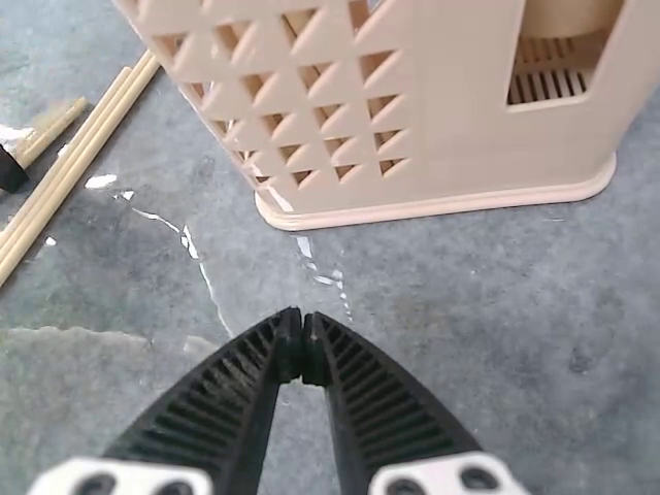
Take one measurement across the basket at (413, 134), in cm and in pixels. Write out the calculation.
Real size ≈ 13.0 cm
Opposite edges: (199, 115), (635, 115)
Apparent size = 635 − 199 = 436 px
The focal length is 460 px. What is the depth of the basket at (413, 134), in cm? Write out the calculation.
Depth = focal length × real size ÷ apparent size = 460 × 13.0 ÷ 436 = 13.7 cm
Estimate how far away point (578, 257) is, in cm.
17.2
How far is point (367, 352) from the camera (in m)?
0.111
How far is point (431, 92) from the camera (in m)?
0.127
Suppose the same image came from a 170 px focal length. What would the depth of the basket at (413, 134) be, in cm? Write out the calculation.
Depth = focal length × real size ÷ apparent size = 170 × 13.0 ÷ 436 = 5.1 cm
